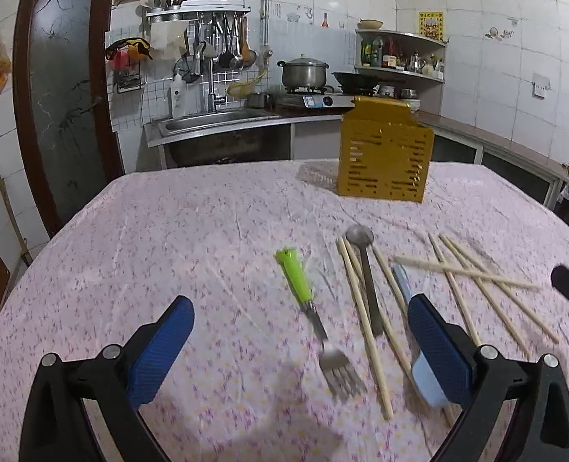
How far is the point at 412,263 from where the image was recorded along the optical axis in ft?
0.907

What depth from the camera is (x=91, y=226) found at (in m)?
0.348

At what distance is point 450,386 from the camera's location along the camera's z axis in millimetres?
61

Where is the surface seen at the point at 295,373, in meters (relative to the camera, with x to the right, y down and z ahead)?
(0.007, 0.108, 0.176)

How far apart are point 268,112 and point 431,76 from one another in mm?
1378

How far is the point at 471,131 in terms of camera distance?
3.959 ft

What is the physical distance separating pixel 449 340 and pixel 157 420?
0.625 feet

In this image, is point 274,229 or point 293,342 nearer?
point 293,342

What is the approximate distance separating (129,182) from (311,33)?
5.320 feet

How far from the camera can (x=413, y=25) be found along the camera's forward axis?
151.5cm

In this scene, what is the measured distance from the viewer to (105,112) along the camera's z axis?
1.066 metres

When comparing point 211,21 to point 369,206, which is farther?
point 211,21

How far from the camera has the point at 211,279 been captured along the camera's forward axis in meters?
0.264

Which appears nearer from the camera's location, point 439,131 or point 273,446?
point 273,446

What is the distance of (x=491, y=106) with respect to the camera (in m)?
1.291

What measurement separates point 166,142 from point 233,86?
28.17 inches

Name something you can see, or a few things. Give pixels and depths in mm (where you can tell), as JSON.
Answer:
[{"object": "pot", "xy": [303, 73], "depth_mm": 1174}, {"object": "metal spoon", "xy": [365, 264], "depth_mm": 271}, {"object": "brown door", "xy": [63, 96]}, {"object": "sink counter", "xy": [216, 119]}, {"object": "green-handled fork", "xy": [314, 311], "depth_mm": 226}, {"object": "light blue utensil", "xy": [428, 386], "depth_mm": 147}]

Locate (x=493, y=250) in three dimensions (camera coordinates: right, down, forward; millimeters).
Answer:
(297, 30, 284)
